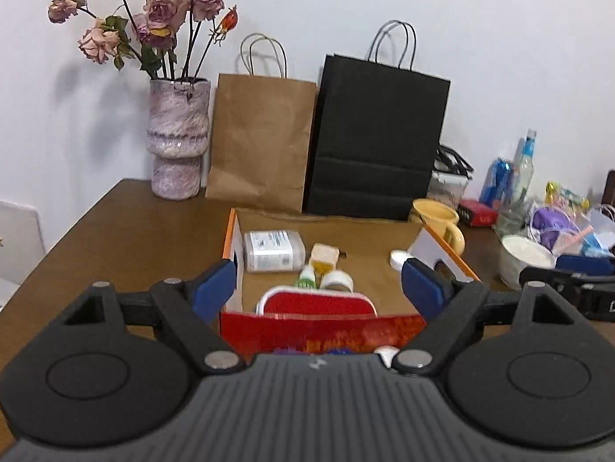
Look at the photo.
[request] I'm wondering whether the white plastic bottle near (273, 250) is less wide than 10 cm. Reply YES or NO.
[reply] YES.
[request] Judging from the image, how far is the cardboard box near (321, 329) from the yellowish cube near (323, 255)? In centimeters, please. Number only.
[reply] 18.0
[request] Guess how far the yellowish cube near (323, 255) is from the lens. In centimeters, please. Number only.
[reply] 48.2
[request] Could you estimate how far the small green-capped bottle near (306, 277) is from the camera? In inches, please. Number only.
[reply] 17.1
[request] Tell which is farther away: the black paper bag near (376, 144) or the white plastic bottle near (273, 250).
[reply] black paper bag
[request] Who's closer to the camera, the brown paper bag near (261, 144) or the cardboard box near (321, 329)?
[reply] cardboard box
